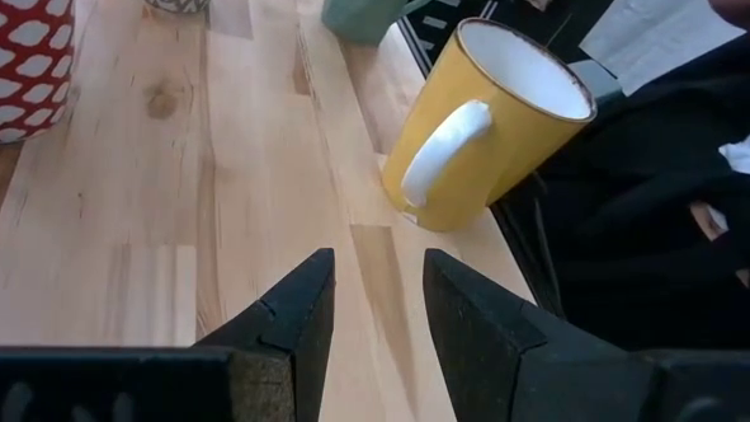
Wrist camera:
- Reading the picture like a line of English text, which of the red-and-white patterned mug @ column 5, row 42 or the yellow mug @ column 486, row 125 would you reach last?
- the yellow mug
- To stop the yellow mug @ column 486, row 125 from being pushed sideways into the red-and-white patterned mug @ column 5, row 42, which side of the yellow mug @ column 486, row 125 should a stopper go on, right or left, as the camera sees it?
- left
